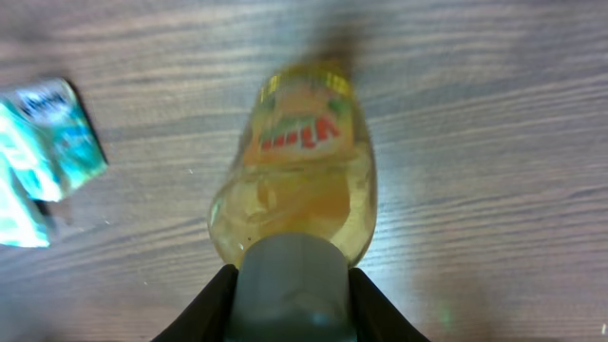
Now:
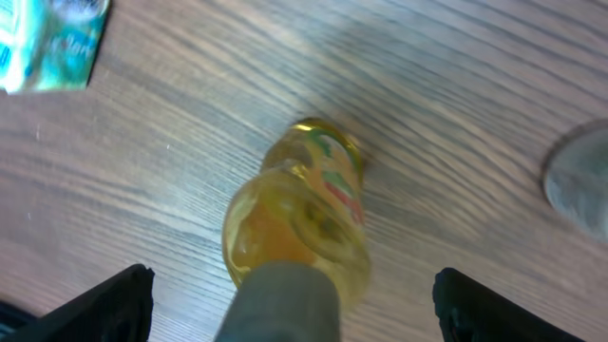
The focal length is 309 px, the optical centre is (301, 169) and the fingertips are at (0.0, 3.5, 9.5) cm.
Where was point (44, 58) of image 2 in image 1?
[59, 162]
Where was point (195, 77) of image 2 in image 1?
[168, 102]
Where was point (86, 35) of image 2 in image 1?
[75, 126]
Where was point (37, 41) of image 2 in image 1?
[44, 152]
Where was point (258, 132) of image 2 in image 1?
[246, 112]
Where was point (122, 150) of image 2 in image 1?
[163, 196]
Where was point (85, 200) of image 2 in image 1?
[169, 250]
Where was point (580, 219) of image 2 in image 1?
out of view
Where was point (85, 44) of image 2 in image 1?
[79, 133]
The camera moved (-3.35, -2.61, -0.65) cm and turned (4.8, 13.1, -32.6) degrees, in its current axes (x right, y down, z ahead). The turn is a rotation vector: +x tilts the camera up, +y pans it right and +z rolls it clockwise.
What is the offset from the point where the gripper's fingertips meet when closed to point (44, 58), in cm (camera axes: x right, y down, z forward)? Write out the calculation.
Same point in image 1: (59, 162)
Lens distortion: small
Corrected for the turn = (59, 162) rotated by (-4.8, -13.1, 32.6) degrees = (-24, 8)
Shift in x = -24 − 44 = -68 px
Pixels from centre = -24 − 301 = -325 px
Depth = (focal length × move right − pixels from centre × move ahead) ÷ shift = (309 × (-3.35) − (-325) × (-0.65)) ÷ (-68) = (-1035.15 − 211.25) ÷ (-68) = -1246.4 ÷ (-68) = 18.3 cm
Right of the camera ≈ -15.4 cm
Down from the camera ≈ -6.7 cm
From the fingertips = (right, down, depth) − fingertips = (-15.4, -6.7, 18.3) − (0.0, 3.5, 9.5) = (-15.4, -10.2, 8.8) cm
Would closing now pinch that exact spot? no
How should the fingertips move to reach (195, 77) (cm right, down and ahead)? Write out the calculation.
Same point in image 1: (168, 102)
Lens distortion: small
Corrected for the turn = (168, 102) rotated by (-4.8, -13.1, 32.6) degrees = (141, 35)
Shift in x = 141 − 195 = -54 px
Pixels from centre = 141 − 301 = -160 px
Depth = (focal length × move right − pixels from centre × move ahead) ÷ shift = (309 × (-3.35) − (-160) × (-0.65)) ÷ (-54) = (-1035.15 − 104) ÷ (-54) = -1139.15 ÷ (-54) = 21.1 cm
Right of the camera = (x − centre x) × depth ÷ focal length = (195 − 301) × 21.1 ÷ 309 = -7.2 cm
Down from the camera = (y − centre y) × depth ÷ focal length = (77 − 169) × 21.1 ÷ 309 = -6.3 cm
From the fingertips = (right, down, depth) − fingertips = (-7.2, -6.3, 21.1) − (0.0, 3.5, 9.5) = (-7.2, -9.8, 11.6) cm
Would closing now pinch that exact spot? no
